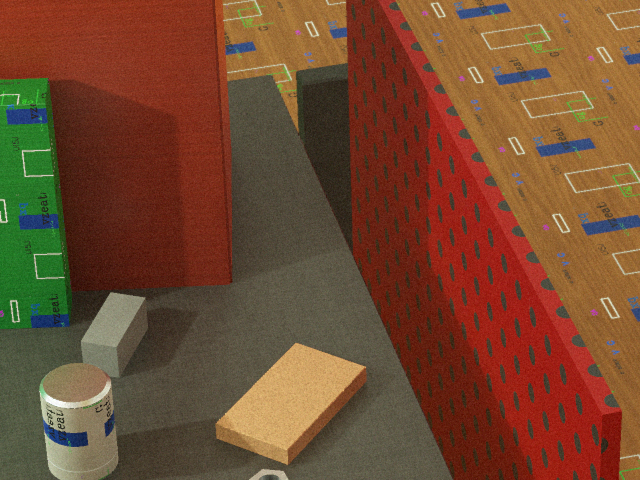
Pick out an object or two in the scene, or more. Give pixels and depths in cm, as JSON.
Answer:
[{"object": "can", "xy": [79, 422], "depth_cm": 263.4}, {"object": "block", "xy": [115, 333], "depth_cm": 282.9}]

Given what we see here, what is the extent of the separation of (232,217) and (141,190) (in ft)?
0.709

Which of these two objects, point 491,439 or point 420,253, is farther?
point 420,253

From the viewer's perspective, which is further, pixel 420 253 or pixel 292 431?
pixel 420 253

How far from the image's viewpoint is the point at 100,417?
2643 mm

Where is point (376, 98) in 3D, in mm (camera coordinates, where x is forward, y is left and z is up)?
(3245, -71, 179)

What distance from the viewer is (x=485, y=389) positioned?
9.596 ft

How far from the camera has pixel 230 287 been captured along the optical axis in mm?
2966

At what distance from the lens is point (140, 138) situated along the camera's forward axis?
285.2 centimetres

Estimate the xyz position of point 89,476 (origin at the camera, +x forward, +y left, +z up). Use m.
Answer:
(2.676, 0.241, -0.247)

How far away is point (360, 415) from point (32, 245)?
0.414m

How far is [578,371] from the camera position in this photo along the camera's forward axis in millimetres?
2530

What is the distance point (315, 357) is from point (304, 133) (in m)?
1.241

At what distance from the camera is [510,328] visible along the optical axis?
276.7 cm

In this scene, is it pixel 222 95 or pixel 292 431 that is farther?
pixel 222 95

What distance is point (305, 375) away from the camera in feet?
9.160

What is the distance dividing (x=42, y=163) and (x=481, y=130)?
82.01 inches

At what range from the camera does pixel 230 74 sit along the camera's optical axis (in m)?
4.967
